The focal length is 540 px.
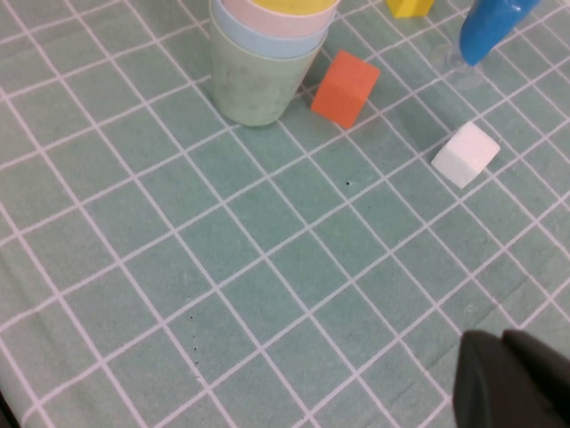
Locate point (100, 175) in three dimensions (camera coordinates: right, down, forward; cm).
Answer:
(-12.1, -3.2, 36.6)

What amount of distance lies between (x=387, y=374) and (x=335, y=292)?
63 millimetres

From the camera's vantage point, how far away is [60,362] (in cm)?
31.5

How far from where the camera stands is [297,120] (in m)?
0.422

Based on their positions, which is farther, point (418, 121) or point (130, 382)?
point (418, 121)

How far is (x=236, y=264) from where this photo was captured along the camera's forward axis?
1.189 ft

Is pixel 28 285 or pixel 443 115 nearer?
pixel 28 285

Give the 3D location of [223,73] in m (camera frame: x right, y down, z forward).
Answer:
(-0.037, -0.100, 0.362)

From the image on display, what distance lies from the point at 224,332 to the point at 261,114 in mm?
162

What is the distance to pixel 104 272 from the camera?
341mm

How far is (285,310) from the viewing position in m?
0.357

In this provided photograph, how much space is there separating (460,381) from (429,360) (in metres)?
0.269

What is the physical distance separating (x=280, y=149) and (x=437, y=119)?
0.143 metres

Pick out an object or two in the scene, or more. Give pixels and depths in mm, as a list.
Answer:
- pink cup (268, 13): 300 mm
- light blue cup (233, 27): 317 mm
- pale green cup (259, 85): 358 mm

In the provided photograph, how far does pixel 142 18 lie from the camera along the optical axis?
1.398 feet

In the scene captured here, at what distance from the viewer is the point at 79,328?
32.4cm

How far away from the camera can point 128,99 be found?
395 mm

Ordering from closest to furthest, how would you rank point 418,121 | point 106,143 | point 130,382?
point 130,382
point 106,143
point 418,121
